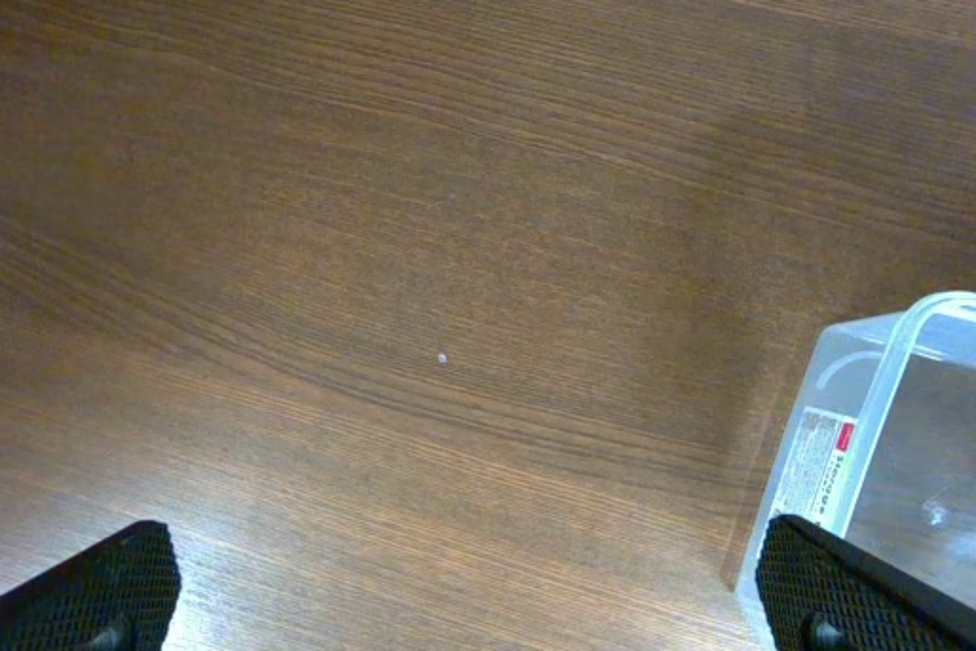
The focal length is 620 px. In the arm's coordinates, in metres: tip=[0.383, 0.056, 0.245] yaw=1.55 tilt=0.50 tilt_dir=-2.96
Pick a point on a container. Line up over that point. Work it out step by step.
Container: at (929, 458)
Where the gripper would land: (520, 406)
Error right in the image ≈ 0.218 m
Error up in the image ≈ -0.023 m
Image right, in the arm's axes = (cos(yaw), sin(yaw)) = (cos(1.55), sin(1.55)) = (0.021, 1.000)
Image up, in the arm's axes = (-sin(yaw), cos(yaw)) = (-1.000, 0.021)
Move = error right × image right + error up × image up = 0.218 × (0.021, 1.000) + (-0.023) × (-1.000, 0.021) = (0.028, 0.218) m
Goal = tip + move = (0.383, 0.056) + (0.028, 0.218) = (0.411, 0.274) m
Length of the move = √(0.028² + 0.218²) = 0.220 m
Lined up before the move (within 0.02 m)? 0.220 ≥ 0.02, so no
